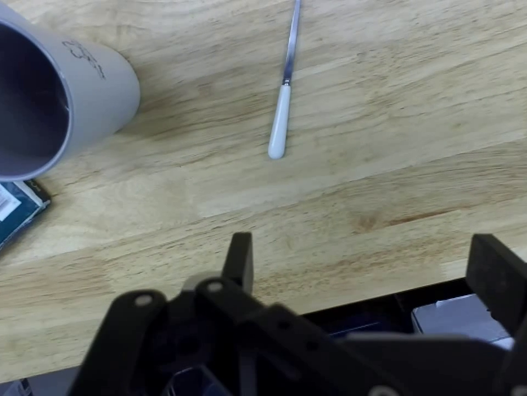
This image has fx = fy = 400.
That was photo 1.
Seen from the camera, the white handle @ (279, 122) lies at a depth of 13 inches.
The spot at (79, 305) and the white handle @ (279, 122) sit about 10 inches from each other.
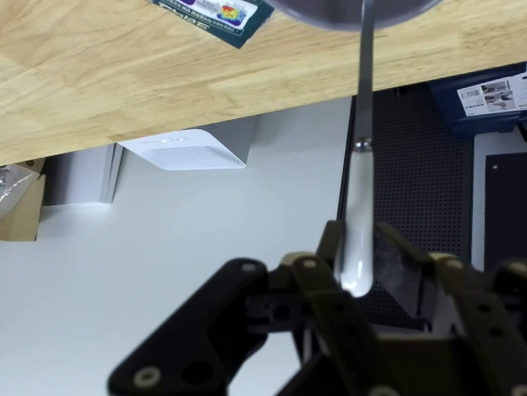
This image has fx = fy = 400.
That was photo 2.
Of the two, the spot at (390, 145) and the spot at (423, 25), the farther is the spot at (390, 145).
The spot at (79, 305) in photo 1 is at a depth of 16 inches.
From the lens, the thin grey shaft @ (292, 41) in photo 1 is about 12 inches away.
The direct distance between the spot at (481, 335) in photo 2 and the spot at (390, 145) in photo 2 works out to 36 inches.
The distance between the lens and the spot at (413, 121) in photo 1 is 13 inches.
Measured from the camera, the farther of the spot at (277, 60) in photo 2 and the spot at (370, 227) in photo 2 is the spot at (277, 60) in photo 2.
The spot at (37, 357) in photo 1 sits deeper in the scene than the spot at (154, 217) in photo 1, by 2 inches.
